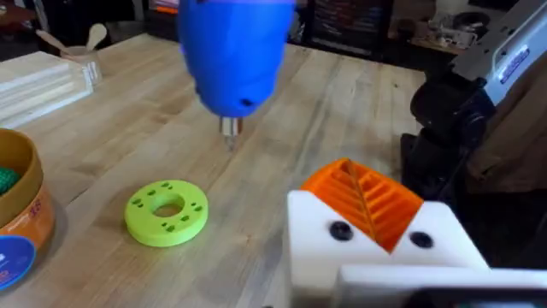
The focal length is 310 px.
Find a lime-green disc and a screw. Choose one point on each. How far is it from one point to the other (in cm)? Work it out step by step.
Lime-green disc: at (158, 231), depth ≈ 31.8 cm
Screw: at (340, 229), depth ≈ 11.5 cm
Offset in the image plane ≈ 14.9 cm
Depth offset = 31.8 − 11.5 = 20.3 cm
Total distance = √(offset in the image plane² + depth offset²) = √(14.9² + 20.3²) = 25.2 cm
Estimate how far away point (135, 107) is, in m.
0.549
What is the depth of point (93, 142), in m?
0.456
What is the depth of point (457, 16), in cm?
191.8
